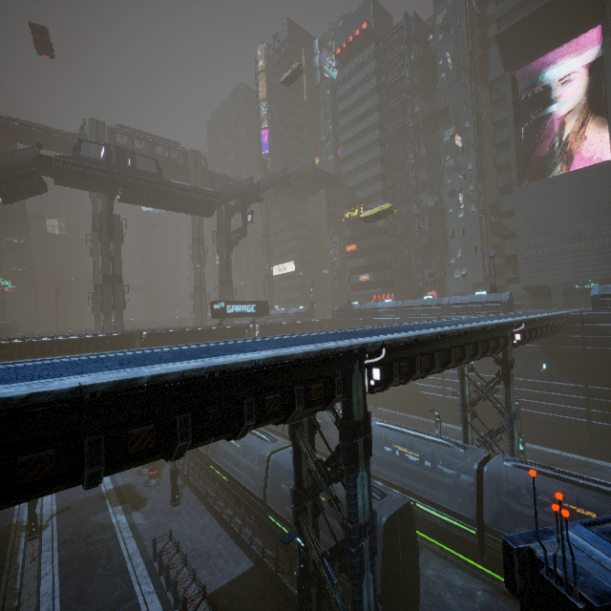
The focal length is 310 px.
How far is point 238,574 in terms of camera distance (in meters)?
15.4

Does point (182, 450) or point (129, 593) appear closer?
point (182, 450)

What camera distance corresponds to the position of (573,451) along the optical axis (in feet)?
85.0

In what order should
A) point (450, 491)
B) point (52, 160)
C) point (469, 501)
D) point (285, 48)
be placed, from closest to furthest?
point (469, 501) < point (450, 491) < point (52, 160) < point (285, 48)

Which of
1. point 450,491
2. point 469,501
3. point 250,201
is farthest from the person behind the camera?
point 250,201

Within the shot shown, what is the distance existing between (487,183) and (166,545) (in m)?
59.5

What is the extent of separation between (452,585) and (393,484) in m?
5.02

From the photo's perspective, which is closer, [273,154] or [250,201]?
[250,201]

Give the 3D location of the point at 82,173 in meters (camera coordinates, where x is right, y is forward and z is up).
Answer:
(-24.26, 33.25, 14.39)

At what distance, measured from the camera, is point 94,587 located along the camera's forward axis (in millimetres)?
15008

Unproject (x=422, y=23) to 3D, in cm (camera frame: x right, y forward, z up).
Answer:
(1952, 5100, 4710)

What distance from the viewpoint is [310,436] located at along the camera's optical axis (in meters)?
11.3

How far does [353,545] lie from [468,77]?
186 feet

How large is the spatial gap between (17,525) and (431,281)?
171 feet

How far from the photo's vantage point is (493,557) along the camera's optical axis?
48.5 feet

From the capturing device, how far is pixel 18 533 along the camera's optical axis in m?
19.3

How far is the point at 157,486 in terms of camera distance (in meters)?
24.0

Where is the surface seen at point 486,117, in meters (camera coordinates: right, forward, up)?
(30.42, 51.38, 31.55)

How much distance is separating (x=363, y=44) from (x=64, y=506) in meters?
74.0

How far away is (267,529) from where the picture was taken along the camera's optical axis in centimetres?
1802

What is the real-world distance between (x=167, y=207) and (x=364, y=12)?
163ft

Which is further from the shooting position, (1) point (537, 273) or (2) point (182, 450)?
(1) point (537, 273)

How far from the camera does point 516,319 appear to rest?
1523 centimetres
